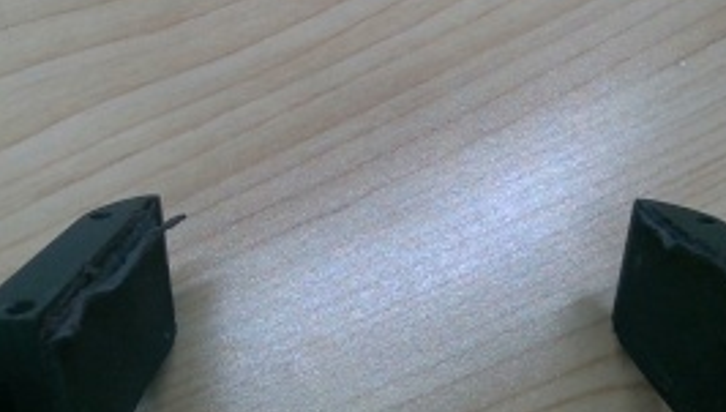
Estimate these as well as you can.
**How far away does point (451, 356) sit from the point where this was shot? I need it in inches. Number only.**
4

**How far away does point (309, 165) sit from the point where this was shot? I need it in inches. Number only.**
5

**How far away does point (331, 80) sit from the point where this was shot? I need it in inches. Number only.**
5

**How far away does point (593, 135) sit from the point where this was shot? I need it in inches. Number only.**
5

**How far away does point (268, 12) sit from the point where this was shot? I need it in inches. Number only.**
6

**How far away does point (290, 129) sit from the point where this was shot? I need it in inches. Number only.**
5

